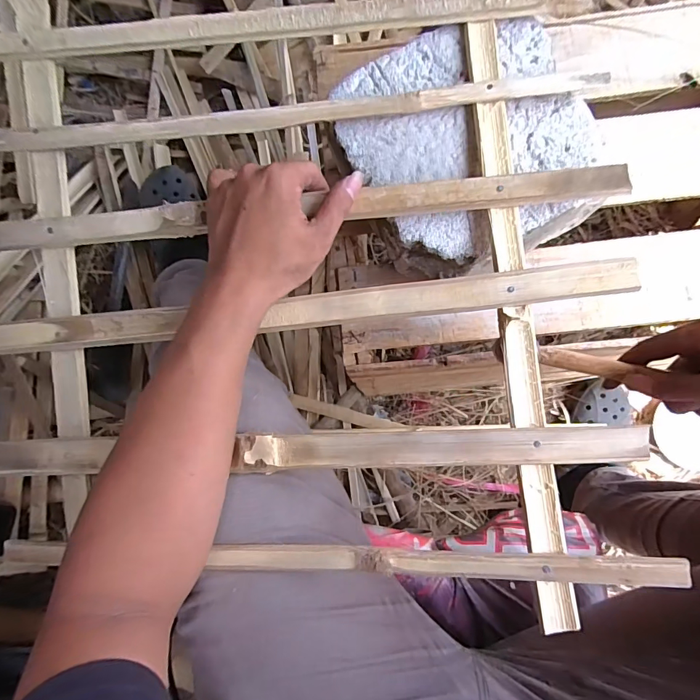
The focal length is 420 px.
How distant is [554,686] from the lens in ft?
1.062

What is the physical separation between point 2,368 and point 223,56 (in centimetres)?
66.9

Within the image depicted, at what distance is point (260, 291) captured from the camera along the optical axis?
1.011 feet

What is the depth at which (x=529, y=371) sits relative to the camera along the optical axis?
0.304m

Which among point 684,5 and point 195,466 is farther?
point 684,5

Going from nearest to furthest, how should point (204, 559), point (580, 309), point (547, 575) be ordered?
point (547, 575)
point (204, 559)
point (580, 309)

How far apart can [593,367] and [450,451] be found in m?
0.138

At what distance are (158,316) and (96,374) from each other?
20.76 inches

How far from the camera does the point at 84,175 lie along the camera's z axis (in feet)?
2.859

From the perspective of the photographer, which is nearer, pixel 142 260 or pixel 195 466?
pixel 195 466

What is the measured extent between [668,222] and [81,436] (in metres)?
0.911

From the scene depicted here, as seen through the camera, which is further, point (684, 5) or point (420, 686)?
point (684, 5)

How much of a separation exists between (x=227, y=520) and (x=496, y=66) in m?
0.414

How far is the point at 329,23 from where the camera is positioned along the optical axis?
1.227ft

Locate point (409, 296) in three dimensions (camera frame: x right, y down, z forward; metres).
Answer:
(0.047, -0.039, 0.325)

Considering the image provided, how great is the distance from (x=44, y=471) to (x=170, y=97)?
753mm

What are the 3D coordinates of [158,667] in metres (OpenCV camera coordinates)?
(-0.126, 0.210, 0.268)

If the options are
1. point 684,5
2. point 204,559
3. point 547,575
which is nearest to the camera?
point 547,575

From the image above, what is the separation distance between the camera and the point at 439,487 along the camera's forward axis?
2.257 feet

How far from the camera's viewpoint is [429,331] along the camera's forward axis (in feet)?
1.391

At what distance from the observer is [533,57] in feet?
1.182

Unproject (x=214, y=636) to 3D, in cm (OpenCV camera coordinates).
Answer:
(-10.1, 21.7, 30.6)

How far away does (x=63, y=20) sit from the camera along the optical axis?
895 millimetres
